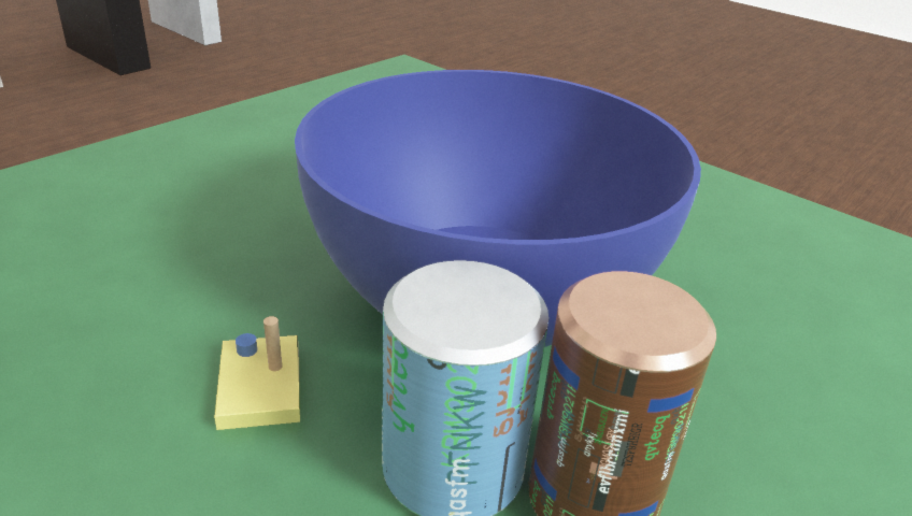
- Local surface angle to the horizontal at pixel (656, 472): 90 degrees
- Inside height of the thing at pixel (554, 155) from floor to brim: 11.0 cm
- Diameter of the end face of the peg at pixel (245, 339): 1.2 cm
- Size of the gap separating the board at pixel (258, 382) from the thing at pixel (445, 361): 5.3 cm
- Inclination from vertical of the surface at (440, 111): 10 degrees
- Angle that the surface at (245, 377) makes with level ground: 0 degrees
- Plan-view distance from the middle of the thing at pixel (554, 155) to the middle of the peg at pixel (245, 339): 17.2 cm
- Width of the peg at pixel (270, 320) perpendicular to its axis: 0.8 cm
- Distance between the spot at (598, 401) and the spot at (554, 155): 31.2 cm
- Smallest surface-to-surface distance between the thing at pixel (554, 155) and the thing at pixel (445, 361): 0.7 cm
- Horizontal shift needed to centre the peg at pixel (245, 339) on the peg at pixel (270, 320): 2.4 cm
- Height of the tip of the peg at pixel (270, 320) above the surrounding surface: 3.4 cm
